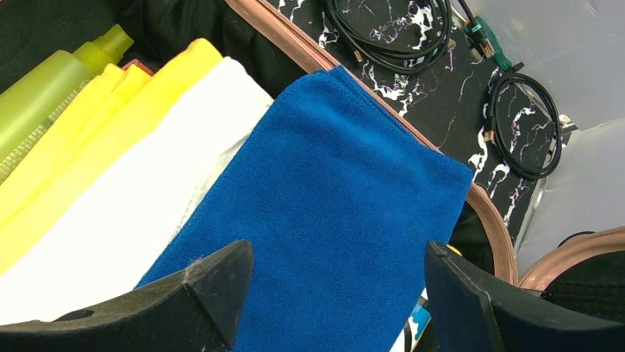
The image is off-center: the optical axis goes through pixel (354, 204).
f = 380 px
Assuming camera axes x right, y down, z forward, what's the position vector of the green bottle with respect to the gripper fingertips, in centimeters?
(-19.0, -7.5, 7.3)
